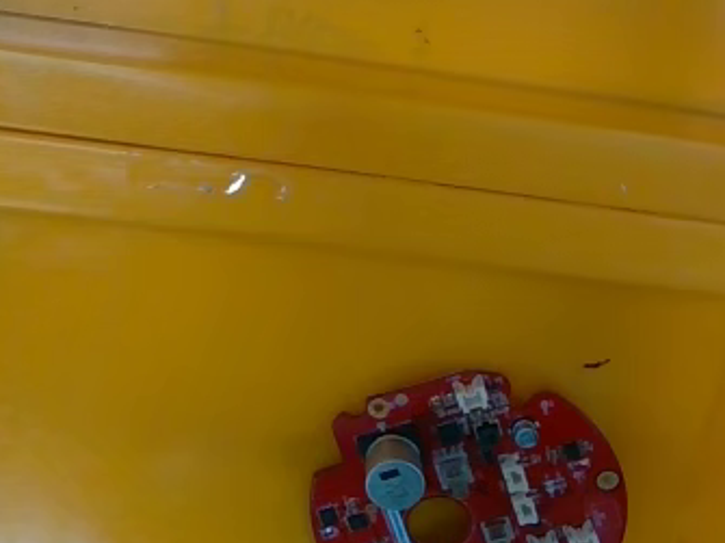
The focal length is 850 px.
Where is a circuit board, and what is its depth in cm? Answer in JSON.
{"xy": [535, 498], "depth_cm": 24.4}
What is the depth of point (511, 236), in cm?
17.0
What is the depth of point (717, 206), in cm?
17.0
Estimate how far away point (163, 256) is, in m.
0.234
